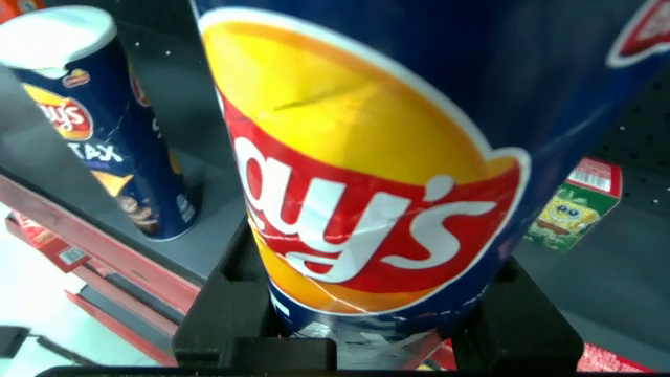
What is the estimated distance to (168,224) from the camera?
13.61 inches

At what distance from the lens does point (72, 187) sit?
42.1 centimetres

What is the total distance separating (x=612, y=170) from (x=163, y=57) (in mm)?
663

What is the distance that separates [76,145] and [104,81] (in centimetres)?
6.4

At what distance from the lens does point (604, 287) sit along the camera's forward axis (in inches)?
13.74

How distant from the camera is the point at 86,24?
22.9 cm

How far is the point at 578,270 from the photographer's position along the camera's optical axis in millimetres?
357

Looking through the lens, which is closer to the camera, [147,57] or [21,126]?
[21,126]

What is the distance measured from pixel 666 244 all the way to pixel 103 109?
0.573m

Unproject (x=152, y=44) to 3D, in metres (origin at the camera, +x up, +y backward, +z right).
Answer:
(0.251, -0.600, -0.319)

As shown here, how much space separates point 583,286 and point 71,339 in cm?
148.0

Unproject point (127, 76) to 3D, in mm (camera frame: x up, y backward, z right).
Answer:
(79, -244, -148)

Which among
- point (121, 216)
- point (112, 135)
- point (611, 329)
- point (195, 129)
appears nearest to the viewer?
point (112, 135)

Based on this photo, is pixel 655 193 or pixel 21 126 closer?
pixel 655 193

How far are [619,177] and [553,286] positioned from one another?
0.122 meters

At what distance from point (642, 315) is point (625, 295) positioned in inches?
0.82

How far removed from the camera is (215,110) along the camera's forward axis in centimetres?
52.0

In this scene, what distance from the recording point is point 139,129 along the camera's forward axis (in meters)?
0.268

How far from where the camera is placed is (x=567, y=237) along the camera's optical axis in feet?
1.093

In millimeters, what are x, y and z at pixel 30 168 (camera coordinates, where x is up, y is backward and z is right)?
(24, -449, -400)

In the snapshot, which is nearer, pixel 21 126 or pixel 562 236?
pixel 562 236

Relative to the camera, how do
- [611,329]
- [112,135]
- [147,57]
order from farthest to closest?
[147,57] > [611,329] > [112,135]

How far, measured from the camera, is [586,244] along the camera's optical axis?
37.8 cm
